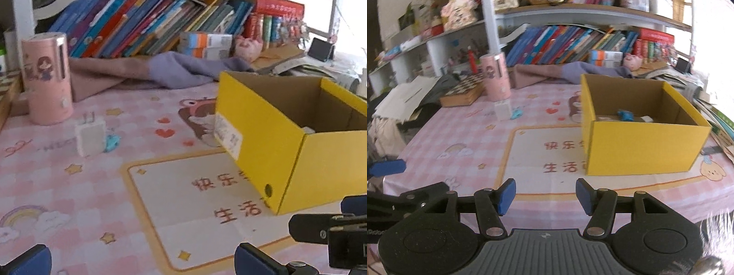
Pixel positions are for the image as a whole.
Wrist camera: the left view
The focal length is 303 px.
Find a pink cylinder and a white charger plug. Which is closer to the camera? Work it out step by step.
Pink cylinder: pixel (48, 78), depth ≈ 49.6 cm
White charger plug: pixel (90, 138), depth ≈ 45.1 cm
Compare the depths: 45.1 < 49.6
Closer to the camera: white charger plug
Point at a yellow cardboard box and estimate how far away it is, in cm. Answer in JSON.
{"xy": [304, 146], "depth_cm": 29.8}
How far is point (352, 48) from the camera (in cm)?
118.2
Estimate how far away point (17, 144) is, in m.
0.488
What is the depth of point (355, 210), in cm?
20.0
